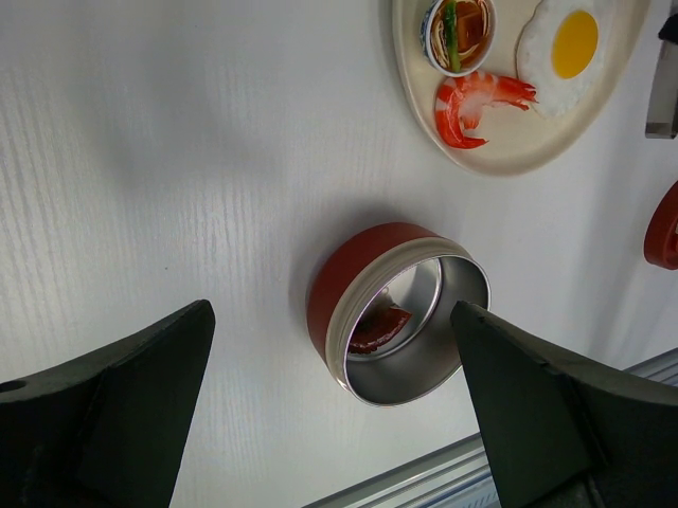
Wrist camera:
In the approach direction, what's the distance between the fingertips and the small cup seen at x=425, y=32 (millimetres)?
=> 137
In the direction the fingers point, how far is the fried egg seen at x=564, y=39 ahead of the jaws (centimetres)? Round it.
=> 19
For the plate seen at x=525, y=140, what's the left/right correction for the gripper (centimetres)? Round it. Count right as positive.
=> 13
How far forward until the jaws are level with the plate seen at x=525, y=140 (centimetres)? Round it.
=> 17
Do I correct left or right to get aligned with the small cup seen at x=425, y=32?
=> right
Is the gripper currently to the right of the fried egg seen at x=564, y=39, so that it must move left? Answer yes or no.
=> No.
